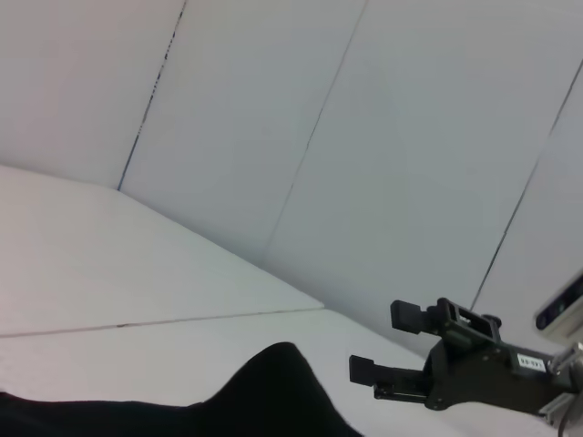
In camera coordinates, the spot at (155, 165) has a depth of 1.15 meters.
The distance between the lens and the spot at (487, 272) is 0.85 meters.
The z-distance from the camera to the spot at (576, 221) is 0.80 meters.
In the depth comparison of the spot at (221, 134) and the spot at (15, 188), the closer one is the spot at (15, 188).
